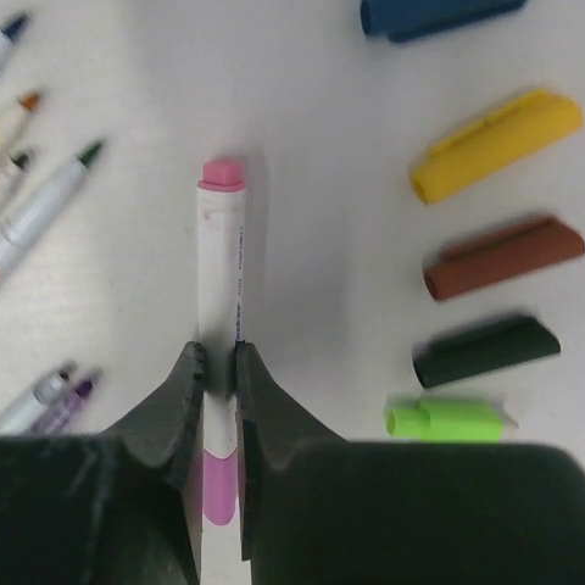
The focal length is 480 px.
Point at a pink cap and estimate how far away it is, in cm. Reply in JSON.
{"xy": [223, 177], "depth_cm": 12.3}
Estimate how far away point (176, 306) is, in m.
0.14
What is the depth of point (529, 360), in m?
0.14
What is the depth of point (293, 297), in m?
0.14
